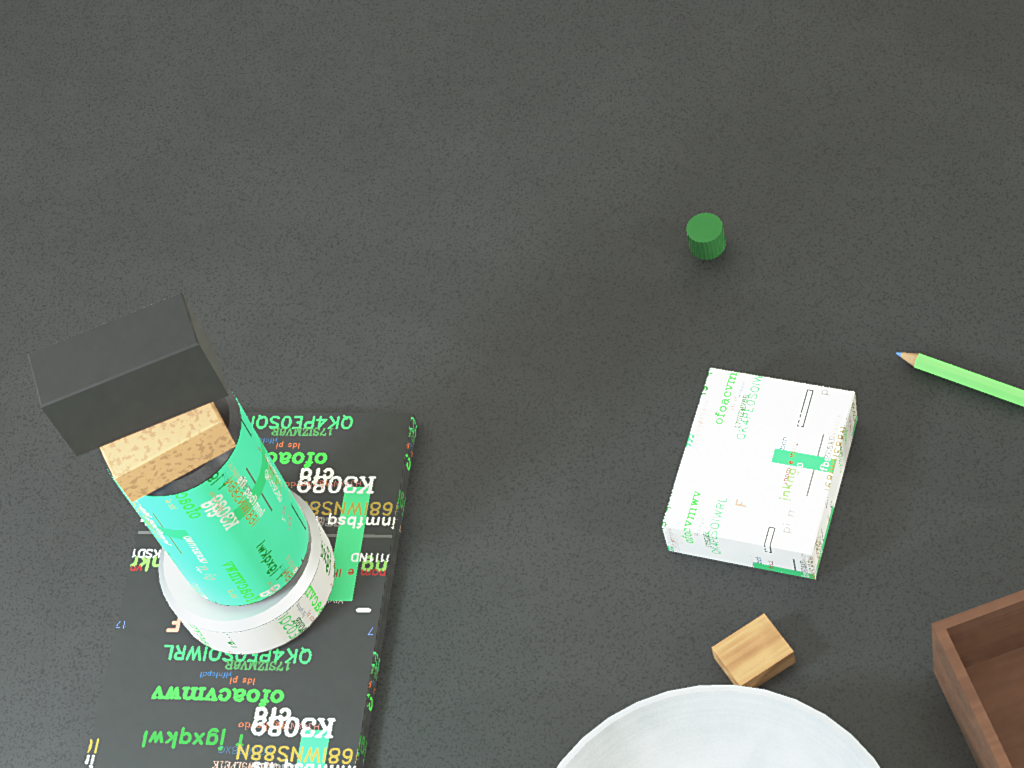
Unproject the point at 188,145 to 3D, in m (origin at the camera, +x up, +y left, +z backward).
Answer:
(0.143, 0.195, -1.248)

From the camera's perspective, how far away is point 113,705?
3.435 feet

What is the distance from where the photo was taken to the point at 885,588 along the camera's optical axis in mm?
1011

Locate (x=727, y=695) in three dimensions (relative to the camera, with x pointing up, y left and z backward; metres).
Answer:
(-0.143, -0.099, -0.953)

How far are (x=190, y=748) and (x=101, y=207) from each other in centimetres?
36.4

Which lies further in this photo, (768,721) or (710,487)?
(710,487)

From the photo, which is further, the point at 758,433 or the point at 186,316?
the point at 758,433

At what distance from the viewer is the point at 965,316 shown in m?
1.083

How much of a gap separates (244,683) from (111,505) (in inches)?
5.67

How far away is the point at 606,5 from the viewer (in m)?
1.244

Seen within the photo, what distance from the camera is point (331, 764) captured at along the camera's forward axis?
100.7 centimetres

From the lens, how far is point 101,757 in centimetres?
103.3

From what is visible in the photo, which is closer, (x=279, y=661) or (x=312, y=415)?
(x=279, y=661)

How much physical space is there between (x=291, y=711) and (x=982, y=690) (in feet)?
1.097

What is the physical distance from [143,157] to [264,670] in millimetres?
363

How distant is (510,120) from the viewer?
1211mm

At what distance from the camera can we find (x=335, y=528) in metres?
1.077
